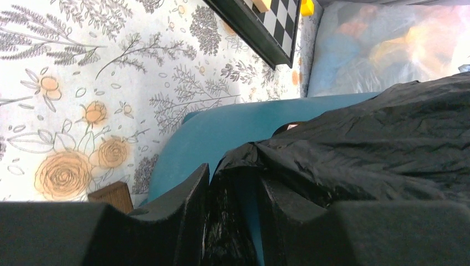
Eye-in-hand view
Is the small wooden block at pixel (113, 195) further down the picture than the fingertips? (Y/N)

Y.

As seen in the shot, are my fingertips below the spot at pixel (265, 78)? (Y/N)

Y.

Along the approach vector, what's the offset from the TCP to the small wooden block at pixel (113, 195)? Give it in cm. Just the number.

1.1

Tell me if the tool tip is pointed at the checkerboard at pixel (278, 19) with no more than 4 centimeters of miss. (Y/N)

N.

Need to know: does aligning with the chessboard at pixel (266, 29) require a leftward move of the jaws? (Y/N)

N.

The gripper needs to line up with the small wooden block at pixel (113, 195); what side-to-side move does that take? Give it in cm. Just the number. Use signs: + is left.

10.5

